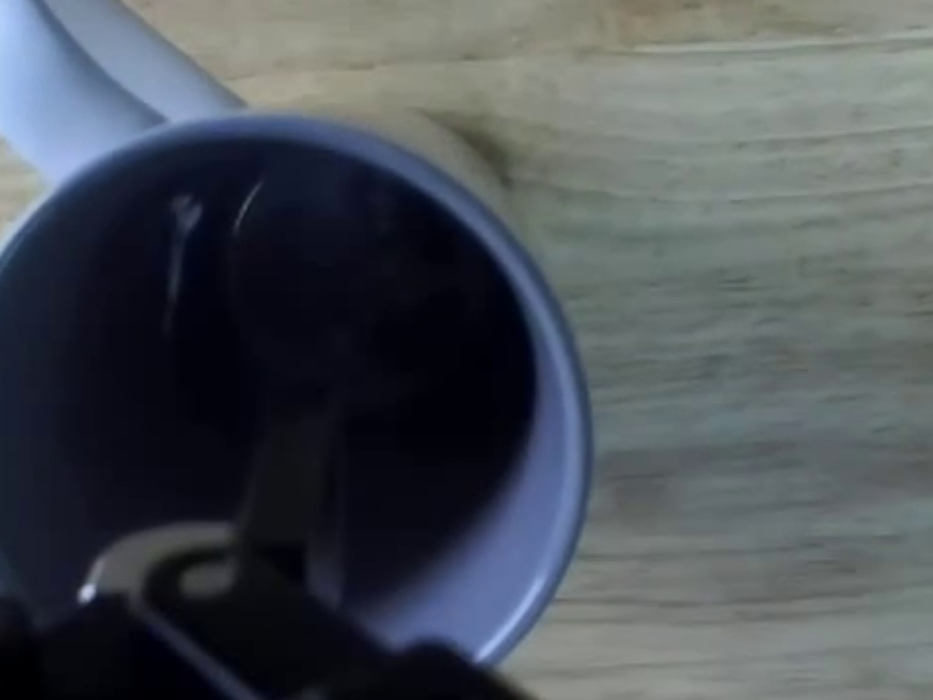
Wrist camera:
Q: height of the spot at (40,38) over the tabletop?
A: Measured up from the tabletop, the spot at (40,38) is at 104 millimetres.
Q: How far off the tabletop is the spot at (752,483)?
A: The spot at (752,483) is 0 millimetres above the tabletop.
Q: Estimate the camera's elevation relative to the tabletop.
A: The camera is 307 millimetres above the tabletop.
